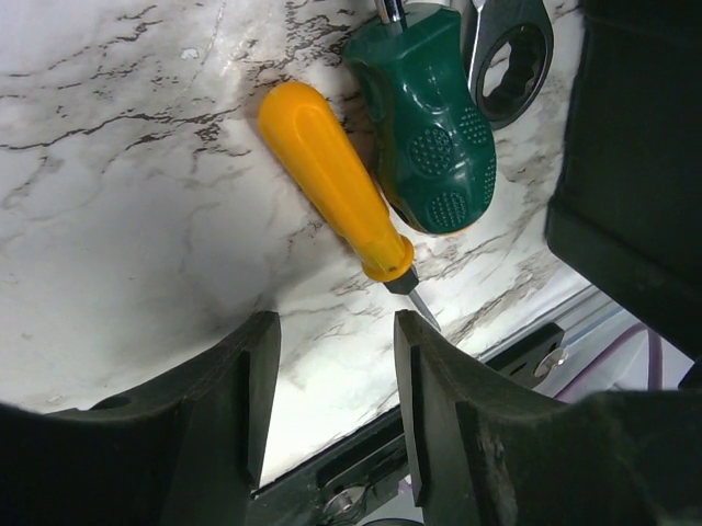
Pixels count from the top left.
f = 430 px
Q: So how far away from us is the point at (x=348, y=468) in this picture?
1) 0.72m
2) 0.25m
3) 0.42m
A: 2
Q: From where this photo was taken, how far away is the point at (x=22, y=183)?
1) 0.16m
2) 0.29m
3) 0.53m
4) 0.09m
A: 4
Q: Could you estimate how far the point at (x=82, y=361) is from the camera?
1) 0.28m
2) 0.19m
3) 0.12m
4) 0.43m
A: 3
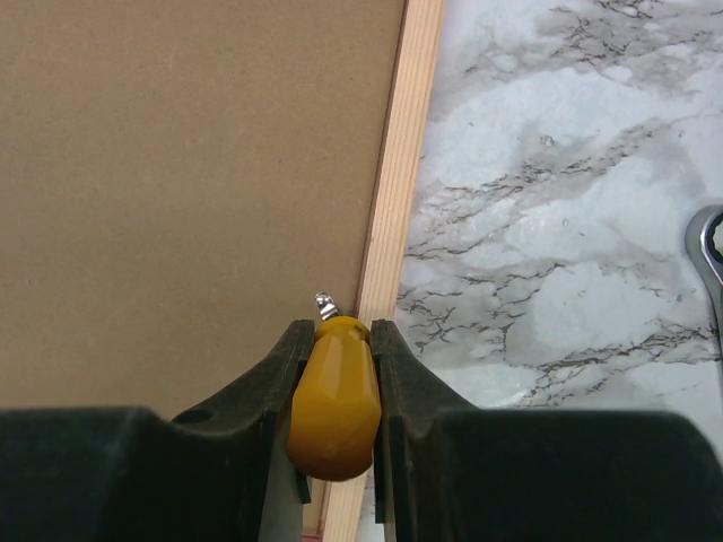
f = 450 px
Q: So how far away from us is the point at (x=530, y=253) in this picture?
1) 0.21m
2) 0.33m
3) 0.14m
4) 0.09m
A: 1
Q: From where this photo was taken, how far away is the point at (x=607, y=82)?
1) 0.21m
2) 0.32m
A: 1
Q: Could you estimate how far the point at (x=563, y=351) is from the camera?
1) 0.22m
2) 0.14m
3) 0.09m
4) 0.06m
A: 1
